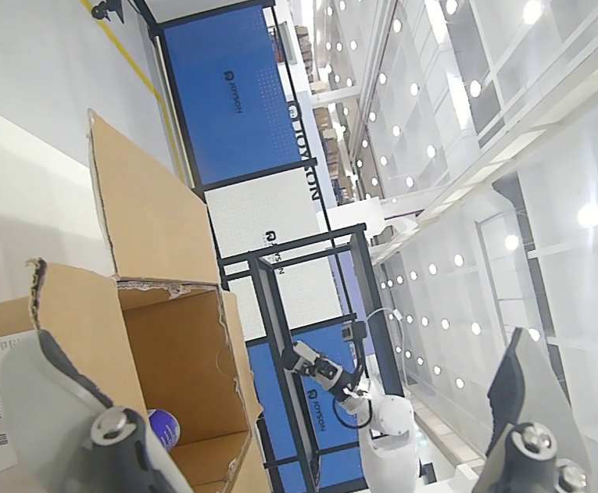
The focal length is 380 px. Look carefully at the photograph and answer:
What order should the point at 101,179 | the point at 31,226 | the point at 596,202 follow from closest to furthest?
the point at 101,179 < the point at 31,226 < the point at 596,202

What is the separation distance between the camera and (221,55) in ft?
12.24

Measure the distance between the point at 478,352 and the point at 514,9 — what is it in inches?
206.98

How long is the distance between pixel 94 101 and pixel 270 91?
177.3 cm

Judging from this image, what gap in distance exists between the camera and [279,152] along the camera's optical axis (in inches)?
141.95

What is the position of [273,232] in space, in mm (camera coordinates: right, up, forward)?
(-224, 120, 3508)

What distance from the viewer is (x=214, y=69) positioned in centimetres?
372.0

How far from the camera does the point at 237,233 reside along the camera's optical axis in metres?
3.52

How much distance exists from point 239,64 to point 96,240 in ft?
11.61

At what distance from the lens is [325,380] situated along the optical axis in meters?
0.66

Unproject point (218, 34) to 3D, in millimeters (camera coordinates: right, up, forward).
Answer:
(-715, 1885, 3757)

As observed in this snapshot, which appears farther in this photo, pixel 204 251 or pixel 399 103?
pixel 399 103

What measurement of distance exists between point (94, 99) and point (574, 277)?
5540 millimetres

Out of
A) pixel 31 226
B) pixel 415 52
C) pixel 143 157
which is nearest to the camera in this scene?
pixel 143 157

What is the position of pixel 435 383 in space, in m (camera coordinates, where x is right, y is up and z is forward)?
(2.924, -2.884, 7.450)

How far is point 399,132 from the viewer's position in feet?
24.85

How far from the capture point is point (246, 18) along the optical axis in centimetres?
376.6

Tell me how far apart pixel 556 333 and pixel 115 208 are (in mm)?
6332

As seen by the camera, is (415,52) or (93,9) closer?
(93,9)

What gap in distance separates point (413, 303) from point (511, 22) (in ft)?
16.26

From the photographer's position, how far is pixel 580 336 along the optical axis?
4633 mm

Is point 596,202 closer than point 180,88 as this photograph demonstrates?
No

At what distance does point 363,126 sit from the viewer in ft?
24.74
